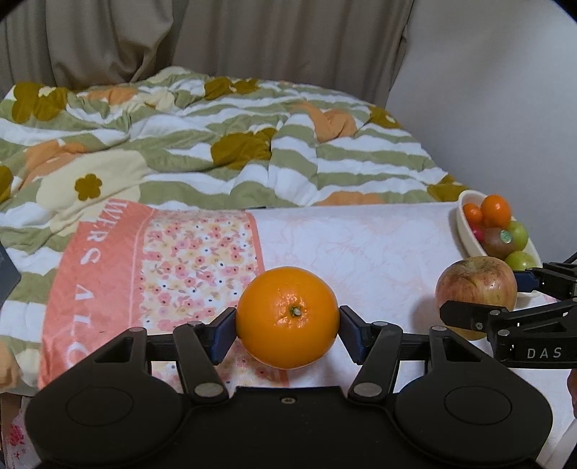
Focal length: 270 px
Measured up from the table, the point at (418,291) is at 0.0 cm.
